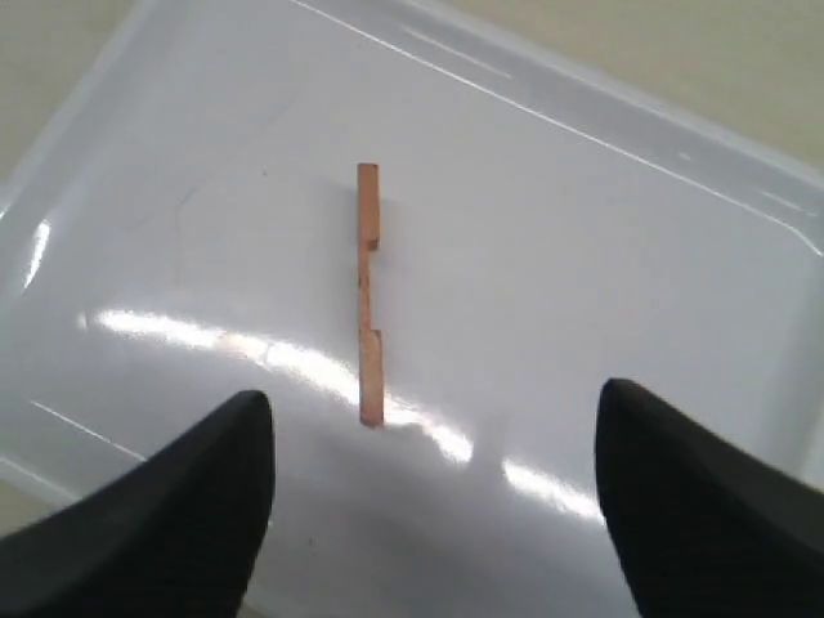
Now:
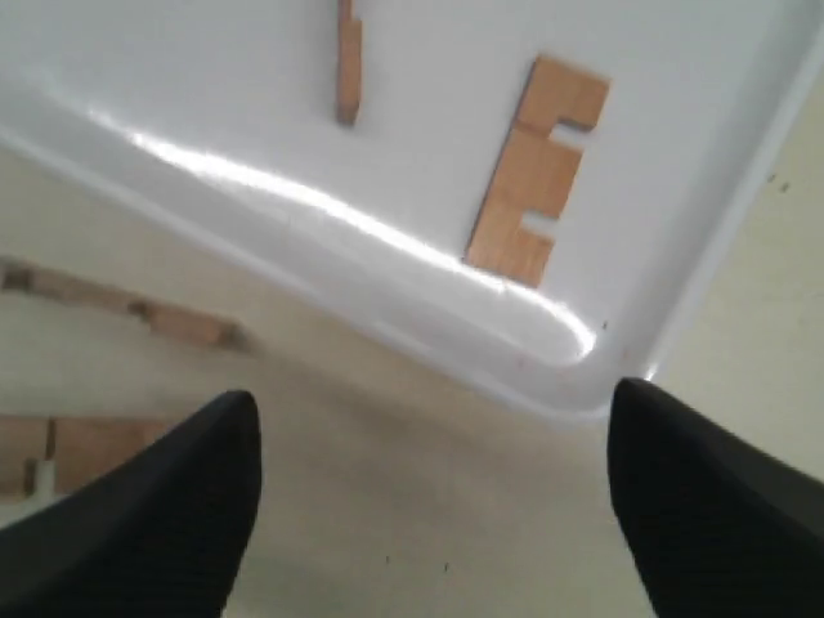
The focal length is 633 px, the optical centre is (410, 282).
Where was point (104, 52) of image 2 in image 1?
[123, 374]
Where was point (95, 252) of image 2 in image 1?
hidden
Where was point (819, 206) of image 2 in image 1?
out of view
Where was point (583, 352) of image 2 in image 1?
out of view
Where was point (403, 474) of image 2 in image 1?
out of view
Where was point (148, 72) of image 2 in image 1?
[165, 391]
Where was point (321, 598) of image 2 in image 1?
out of view
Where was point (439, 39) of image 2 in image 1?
[456, 328]
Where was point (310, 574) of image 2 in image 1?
out of view
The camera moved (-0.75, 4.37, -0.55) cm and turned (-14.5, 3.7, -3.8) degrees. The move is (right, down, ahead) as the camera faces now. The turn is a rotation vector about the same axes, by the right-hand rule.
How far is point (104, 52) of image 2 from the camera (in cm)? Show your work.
Same point in image 1: (123, 374)
Lens distortion: small
Corrected for the turn = (123, 374) rotated by (14.5, -3.7, 3.8) degrees = (72, 192)
Parallax in y = 192 - 52 = 140 px
Pixels from centre = 192 - 282 = -90 px
Depth = (focal length * move down - pixels from centre * move ahead) / parallax = (633 * 4.37 - (-90) * (-0.55)) / 140 = (2766.21 - 49.5) / 140 = 2716.71 / 140 = 19.4 cm
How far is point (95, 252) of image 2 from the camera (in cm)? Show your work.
Same point in image 1: hidden, so can't triangulate
Depth ≈ 19.3 cm
